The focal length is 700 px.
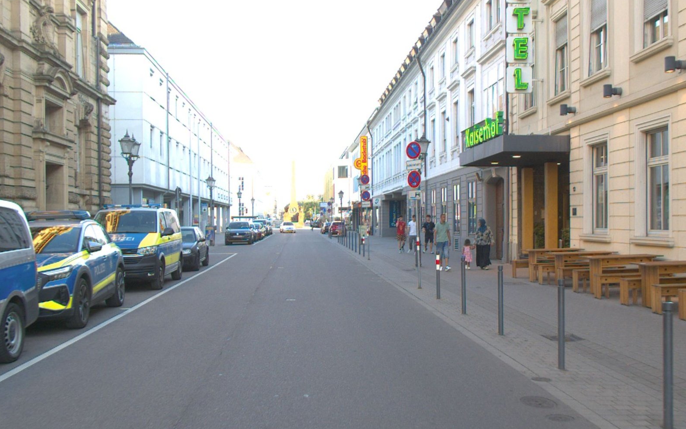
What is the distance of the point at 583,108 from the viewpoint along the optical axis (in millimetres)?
18854

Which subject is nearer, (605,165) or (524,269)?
(605,165)

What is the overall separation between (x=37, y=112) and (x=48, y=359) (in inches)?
773

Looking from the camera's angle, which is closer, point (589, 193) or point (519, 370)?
point (519, 370)

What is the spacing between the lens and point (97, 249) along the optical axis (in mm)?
11664

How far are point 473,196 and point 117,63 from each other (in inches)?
951

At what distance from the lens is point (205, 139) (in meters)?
71.8

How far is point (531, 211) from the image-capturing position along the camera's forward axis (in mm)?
24530

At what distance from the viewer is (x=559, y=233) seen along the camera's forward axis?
983 inches

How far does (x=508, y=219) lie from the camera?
2588 cm

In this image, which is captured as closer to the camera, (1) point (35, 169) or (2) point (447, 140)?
(1) point (35, 169)

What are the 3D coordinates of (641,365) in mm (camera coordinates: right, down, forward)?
(3358, 1621, 7869)

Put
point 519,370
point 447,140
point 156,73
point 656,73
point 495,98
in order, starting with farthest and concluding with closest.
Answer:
point 156,73 > point 447,140 > point 495,98 > point 656,73 > point 519,370

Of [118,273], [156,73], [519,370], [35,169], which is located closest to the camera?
[519,370]

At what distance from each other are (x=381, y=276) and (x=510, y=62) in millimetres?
7752

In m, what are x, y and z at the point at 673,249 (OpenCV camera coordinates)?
(6.75, 0.67, 14.30)

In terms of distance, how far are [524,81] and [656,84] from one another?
7520mm

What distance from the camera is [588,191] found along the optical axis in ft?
61.0

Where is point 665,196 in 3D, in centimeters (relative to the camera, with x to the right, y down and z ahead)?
(690, -36, 1498)

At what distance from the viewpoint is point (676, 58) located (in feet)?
45.8

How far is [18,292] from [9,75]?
59.0 ft

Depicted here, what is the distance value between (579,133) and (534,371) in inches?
508

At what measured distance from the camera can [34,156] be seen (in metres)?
25.4
